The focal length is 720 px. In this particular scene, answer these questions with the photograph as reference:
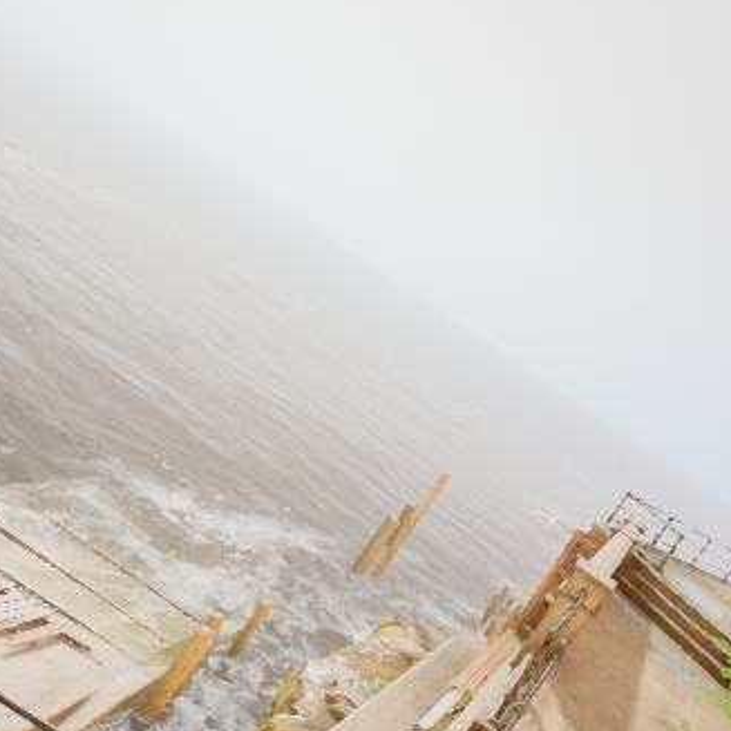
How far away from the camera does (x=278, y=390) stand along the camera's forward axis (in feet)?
173

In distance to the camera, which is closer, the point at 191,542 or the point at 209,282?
the point at 191,542

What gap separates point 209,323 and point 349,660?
45683 millimetres

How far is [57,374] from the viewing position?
3317cm

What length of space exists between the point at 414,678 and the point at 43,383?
21.9m

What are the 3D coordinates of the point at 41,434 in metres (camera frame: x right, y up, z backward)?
(-10.95, -2.73, -26.98)

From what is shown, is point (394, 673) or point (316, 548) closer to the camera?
point (394, 673)

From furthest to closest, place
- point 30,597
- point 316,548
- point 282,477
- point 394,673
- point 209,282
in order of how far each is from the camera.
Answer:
1. point 209,282
2. point 282,477
3. point 316,548
4. point 394,673
5. point 30,597

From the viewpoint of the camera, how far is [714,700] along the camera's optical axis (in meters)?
9.99

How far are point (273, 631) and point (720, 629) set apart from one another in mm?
13999

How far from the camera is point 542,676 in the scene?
17.7ft

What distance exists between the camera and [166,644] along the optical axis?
17.1 metres

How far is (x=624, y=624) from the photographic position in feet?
37.2

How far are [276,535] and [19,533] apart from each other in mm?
10843

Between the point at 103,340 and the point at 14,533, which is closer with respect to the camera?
the point at 14,533

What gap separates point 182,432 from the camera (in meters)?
34.4

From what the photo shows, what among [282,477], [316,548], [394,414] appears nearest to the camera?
[316,548]

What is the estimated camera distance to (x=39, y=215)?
62.9m

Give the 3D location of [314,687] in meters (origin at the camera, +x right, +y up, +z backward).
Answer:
(-1.22, -7.66, -16.30)

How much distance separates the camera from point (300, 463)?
129ft

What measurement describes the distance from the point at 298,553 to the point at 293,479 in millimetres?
9296

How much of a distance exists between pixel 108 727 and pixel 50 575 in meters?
4.27

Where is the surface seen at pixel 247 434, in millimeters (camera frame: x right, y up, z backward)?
(-5995, -3989, -39206)
